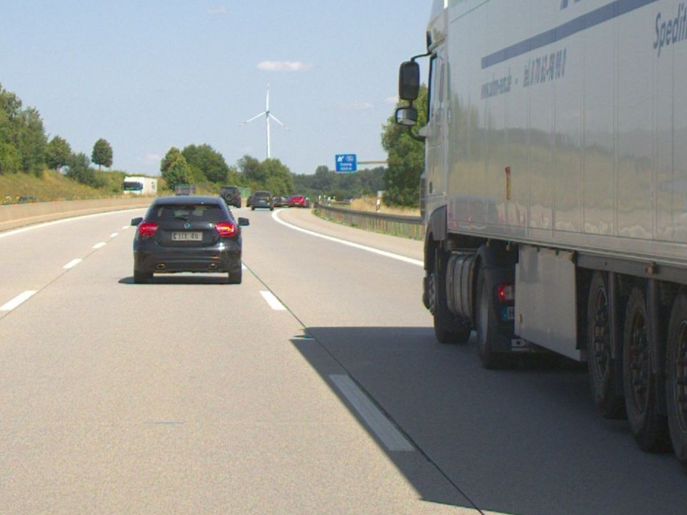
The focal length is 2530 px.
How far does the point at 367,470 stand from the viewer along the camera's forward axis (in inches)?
540

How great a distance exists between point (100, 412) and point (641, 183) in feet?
14.1

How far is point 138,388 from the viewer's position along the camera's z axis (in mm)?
19136

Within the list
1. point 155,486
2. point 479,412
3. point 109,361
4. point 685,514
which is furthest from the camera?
point 109,361

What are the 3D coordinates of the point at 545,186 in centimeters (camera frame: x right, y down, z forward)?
(146, -51, 1845)

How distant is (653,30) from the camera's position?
14164 mm

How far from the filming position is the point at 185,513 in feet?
39.0

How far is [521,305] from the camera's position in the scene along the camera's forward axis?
68.0 feet

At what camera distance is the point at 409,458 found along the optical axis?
14.3 m

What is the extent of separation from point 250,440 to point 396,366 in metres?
6.38

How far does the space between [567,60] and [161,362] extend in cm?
587

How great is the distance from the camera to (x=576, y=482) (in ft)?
43.5

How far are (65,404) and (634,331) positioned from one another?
434cm

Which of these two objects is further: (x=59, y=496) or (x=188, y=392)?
(x=188, y=392)

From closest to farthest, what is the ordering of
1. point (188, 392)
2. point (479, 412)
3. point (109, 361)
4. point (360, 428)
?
point (360, 428) → point (479, 412) → point (188, 392) → point (109, 361)

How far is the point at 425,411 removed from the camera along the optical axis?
17254 mm

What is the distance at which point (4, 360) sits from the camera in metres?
21.9

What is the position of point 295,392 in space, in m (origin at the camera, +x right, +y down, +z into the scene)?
(-0.35, 0.99, 18.72)

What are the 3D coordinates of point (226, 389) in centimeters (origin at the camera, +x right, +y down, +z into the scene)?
(-88, 99, 1903)

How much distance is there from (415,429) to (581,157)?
2.15 m

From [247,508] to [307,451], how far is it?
2.74m

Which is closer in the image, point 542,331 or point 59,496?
point 59,496

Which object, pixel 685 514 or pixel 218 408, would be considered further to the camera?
pixel 218 408
